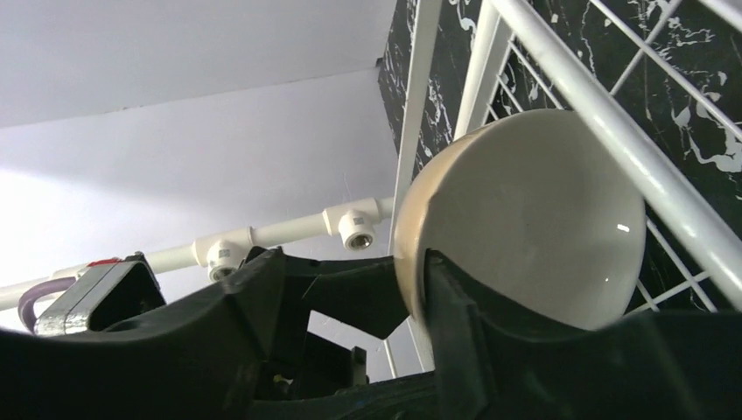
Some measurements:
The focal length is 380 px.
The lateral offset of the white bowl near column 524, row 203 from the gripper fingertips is 0.083 metres to the right.
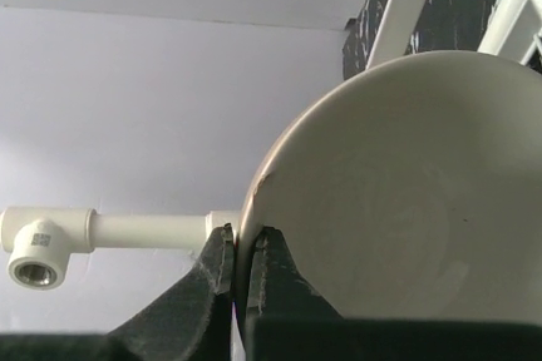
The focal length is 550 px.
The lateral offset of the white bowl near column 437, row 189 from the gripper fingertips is 0.057 metres to the right.
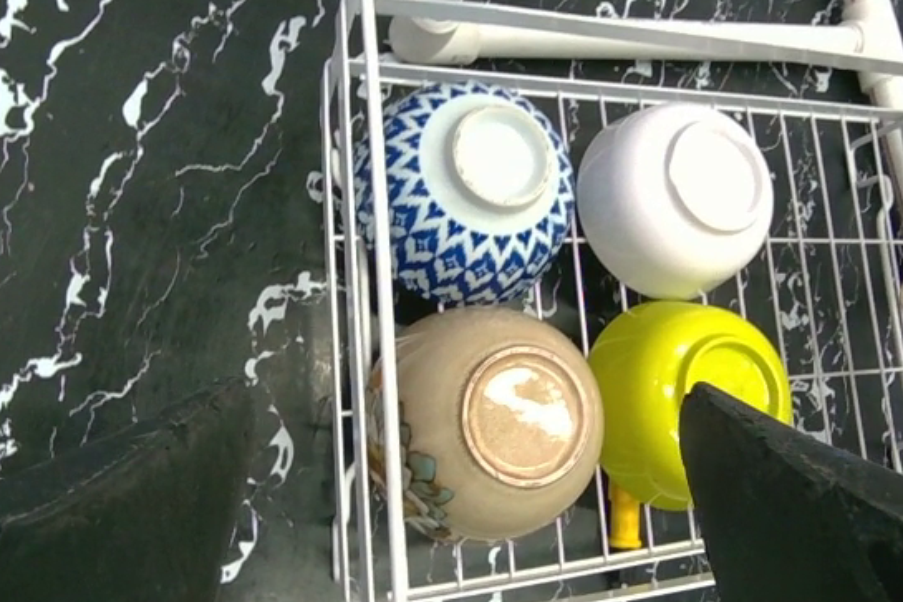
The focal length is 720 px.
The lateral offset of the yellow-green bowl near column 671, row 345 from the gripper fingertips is 0.097 metres to the right.
